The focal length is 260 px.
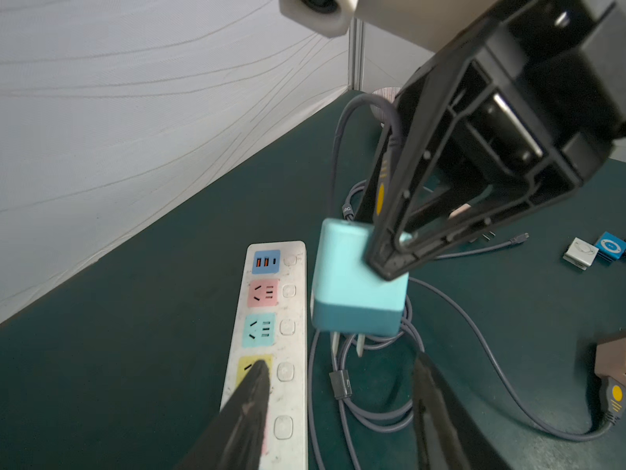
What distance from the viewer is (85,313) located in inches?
14.06

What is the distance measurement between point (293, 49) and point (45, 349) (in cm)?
60.8

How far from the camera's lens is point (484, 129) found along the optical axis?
0.085 metres

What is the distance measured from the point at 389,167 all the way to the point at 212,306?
12.33 inches

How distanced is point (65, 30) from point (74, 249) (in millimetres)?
259

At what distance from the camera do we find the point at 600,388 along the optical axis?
253 millimetres

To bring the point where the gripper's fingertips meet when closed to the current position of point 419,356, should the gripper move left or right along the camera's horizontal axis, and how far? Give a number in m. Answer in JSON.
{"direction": "right", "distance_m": 0.031}

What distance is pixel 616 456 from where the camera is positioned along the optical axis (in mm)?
222

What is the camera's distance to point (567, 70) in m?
0.065

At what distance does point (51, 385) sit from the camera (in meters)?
0.306

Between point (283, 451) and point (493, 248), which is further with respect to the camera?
point (493, 248)

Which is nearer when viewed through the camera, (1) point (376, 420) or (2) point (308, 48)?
(1) point (376, 420)

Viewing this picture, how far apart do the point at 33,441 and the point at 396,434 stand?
34.5 cm

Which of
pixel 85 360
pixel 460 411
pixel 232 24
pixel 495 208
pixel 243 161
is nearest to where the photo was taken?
pixel 460 411

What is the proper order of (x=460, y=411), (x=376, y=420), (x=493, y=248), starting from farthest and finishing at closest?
(x=493, y=248), (x=376, y=420), (x=460, y=411)

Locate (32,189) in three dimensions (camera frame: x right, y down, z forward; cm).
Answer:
(-33.8, -5.2, 33.9)

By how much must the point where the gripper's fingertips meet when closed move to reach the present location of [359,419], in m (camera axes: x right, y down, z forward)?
(0.039, 0.117, 0.158)

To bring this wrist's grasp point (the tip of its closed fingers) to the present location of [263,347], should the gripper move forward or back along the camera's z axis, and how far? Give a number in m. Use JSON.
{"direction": "forward", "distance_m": 0.183}

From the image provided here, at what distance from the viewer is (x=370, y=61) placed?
0.709m

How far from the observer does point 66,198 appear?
14.50 inches

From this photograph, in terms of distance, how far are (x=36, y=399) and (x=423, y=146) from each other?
1.413 feet

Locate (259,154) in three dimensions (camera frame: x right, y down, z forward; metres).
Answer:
(-0.110, -0.158, 0.554)

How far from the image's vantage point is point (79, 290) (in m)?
0.379

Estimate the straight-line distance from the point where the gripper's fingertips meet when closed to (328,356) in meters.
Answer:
0.214

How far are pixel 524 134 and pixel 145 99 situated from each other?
463mm

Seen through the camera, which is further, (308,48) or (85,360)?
(308,48)

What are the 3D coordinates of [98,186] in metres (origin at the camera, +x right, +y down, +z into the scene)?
(-0.301, -0.065, 0.390)
